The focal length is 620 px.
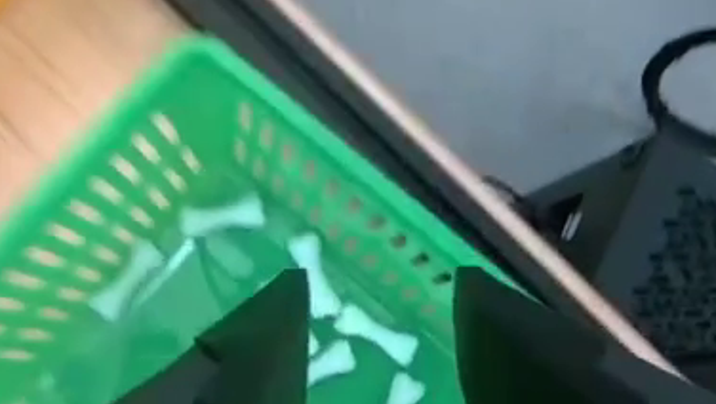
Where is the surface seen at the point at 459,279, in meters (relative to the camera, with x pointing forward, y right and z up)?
(0.104, 0.017, -0.013)

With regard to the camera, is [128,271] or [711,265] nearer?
[128,271]

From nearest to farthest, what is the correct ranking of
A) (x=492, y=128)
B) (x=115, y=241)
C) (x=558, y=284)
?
(x=115, y=241), (x=558, y=284), (x=492, y=128)

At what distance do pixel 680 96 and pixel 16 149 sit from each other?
3.706 ft

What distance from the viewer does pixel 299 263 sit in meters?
0.187

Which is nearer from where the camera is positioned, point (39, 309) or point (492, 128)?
point (39, 309)

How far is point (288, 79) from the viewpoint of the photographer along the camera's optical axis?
0.186 meters

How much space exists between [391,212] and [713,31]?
1002 mm

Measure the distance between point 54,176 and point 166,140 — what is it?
0.104ft

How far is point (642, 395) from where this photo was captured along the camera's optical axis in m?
0.066

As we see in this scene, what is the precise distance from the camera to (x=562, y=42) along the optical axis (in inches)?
45.46

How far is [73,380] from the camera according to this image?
0.174m

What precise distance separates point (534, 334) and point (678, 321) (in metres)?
0.479

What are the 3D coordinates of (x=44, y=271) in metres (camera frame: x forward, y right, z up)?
(0.147, -0.077, -0.017)

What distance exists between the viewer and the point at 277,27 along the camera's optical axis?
187mm

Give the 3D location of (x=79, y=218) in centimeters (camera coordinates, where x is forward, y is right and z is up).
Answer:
(14.5, -6.7, -0.4)

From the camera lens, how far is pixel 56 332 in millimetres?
169

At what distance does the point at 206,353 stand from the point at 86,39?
15.9 cm

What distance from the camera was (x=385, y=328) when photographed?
0.187 m

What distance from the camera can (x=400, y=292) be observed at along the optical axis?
0.183 m

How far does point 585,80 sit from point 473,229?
3.459ft

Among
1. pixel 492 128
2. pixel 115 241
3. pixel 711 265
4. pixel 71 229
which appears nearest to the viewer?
pixel 71 229

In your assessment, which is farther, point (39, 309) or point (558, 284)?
point (558, 284)
